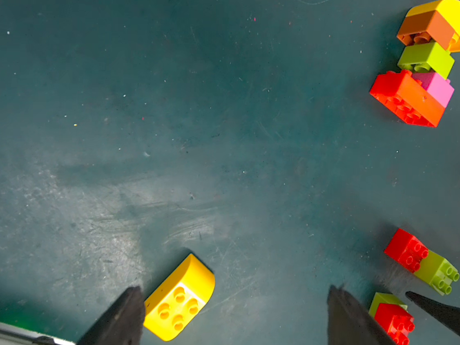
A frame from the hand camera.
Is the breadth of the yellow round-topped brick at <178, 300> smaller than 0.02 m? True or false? False.
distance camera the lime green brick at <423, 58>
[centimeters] Around 24.0 cm.
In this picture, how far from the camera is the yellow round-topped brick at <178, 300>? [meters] Estimated at 0.213 m.
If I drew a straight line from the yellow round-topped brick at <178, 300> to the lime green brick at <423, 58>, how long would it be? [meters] 0.279 m or so.
